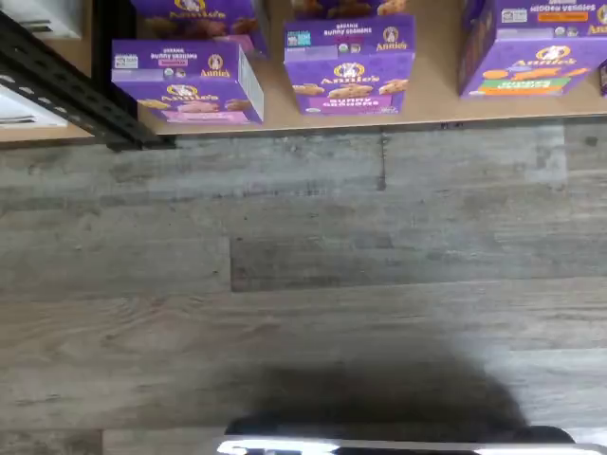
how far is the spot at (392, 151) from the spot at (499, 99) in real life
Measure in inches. 6.5 in.
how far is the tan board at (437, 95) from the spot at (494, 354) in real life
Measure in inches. 14.8 in.
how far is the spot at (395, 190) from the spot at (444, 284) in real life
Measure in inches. 6.2 in.
